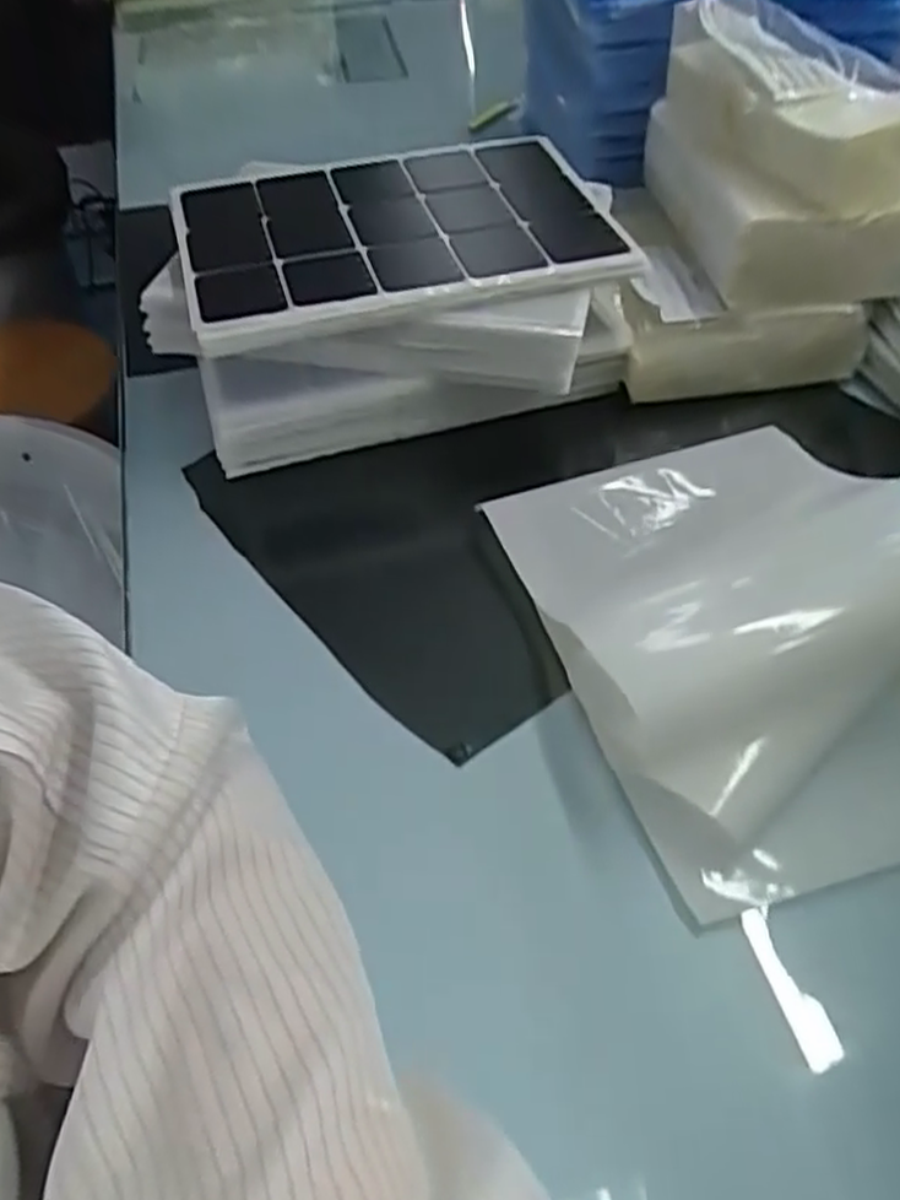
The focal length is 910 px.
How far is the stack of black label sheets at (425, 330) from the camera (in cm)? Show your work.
Edges: (153, 353), (637, 244)
Actual span ~ 33.5 cm
Span in pixels = sqrt((637 - 153)**2 + (353 - 244)**2) = 496 px
Depth = focal length * actual span / span in pixels = 910 * 33.5 / 496 = 61.5 cm
